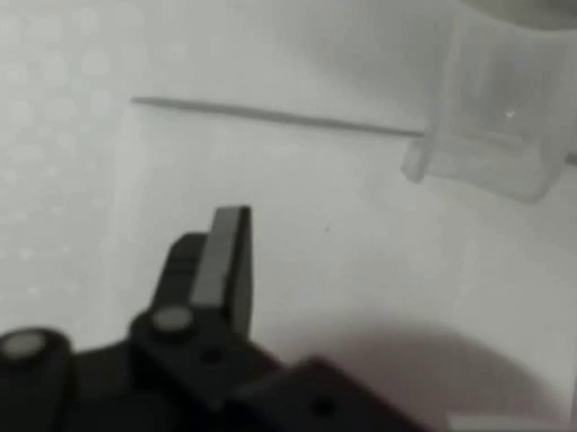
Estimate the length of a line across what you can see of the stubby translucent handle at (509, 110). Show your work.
Real span: about 4.1 cm
Edges: (437, 95), (574, 125)
Apparent span = sqrt((574 - 437)^2 + (125 - 95)^2) = 140 px
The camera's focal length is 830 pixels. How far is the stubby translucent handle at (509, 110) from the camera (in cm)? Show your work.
Depth = focal length * real span / apparent span = 830 * 4.1 / 140 = 24.3 cm
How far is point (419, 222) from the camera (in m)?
0.25
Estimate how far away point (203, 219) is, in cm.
24.9
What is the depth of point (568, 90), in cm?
23.9
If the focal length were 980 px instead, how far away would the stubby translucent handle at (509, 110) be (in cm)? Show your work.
Depth = focal length * real span / apparent span = 980 * 4.1 / 140 = 28.7 cm
